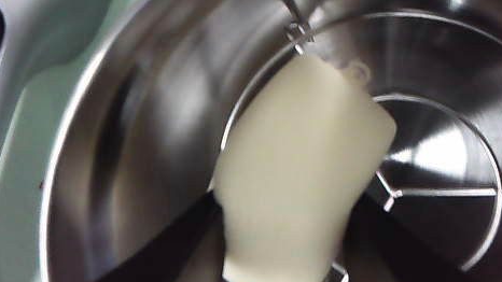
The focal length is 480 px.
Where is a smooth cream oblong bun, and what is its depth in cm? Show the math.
Location: (308, 144)
Edges: (224, 150), (349, 211)
Apparent size = sqrt((349 - 224)^2 + (211 - 150)^2) = 139 px
Actual size: about 3.0 cm
Depth = focal length * actual size / apparent size = 480 * 3.0 / 139 = 10.4 cm
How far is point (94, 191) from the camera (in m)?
0.118
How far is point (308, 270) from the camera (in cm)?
10.7
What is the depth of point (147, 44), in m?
0.106
